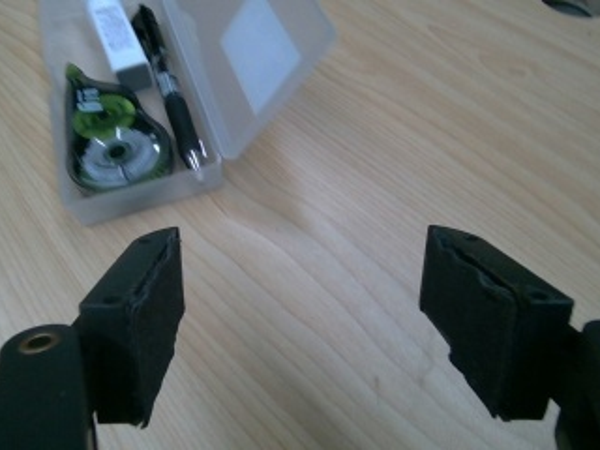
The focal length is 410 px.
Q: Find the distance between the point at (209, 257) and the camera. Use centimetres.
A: 17.9 centimetres
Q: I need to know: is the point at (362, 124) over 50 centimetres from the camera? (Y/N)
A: N
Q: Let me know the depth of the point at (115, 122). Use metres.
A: 0.196 metres
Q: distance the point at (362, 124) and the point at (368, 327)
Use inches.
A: 4.4 inches
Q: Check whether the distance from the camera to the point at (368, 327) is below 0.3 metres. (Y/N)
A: Y
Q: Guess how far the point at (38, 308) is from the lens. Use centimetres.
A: 16.2 centimetres
